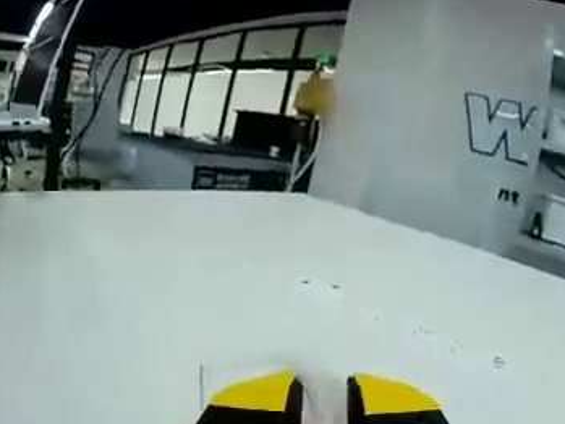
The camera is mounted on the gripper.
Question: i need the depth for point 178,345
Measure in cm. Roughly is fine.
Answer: The depth is 23 cm.

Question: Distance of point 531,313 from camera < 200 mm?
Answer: No.

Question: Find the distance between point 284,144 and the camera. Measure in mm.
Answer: I'd say 2749 mm.

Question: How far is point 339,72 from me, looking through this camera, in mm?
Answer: Roughly 2695 mm.

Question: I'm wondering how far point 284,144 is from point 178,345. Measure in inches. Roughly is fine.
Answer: Roughly 102 in.

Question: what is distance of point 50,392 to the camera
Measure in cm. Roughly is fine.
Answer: Somewhere near 15 cm.

